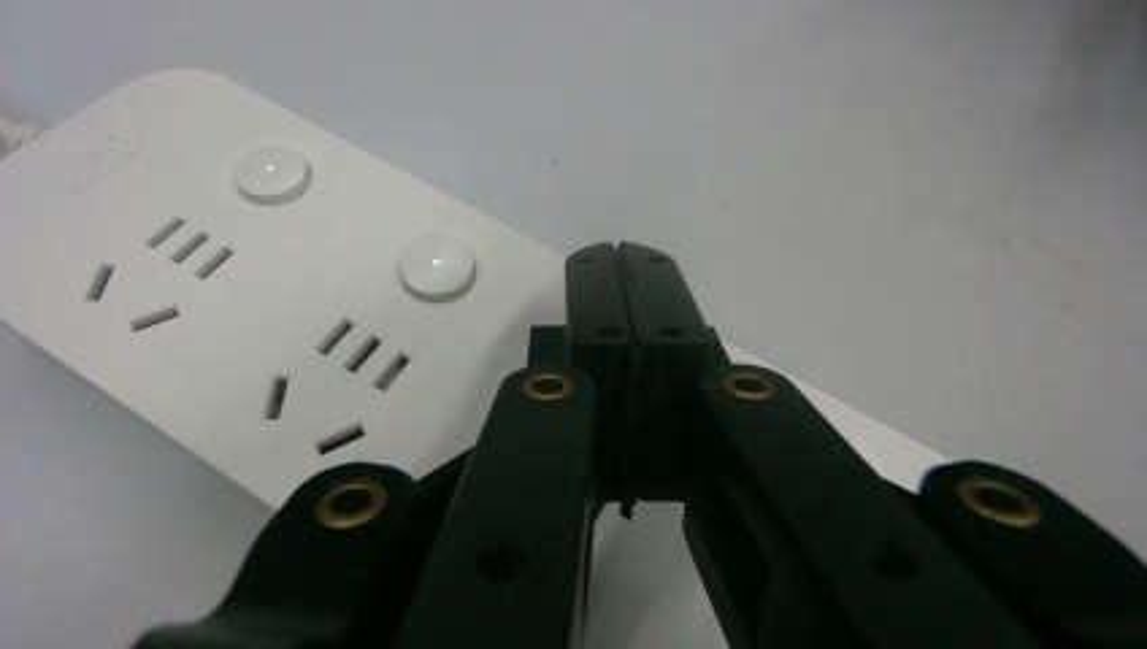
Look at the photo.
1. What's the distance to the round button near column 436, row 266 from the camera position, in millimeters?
about 113 millimeters
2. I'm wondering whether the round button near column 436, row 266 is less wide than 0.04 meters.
yes
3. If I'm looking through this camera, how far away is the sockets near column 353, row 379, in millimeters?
about 102 millimeters
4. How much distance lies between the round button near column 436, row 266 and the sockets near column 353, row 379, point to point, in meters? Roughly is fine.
about 0.03 meters
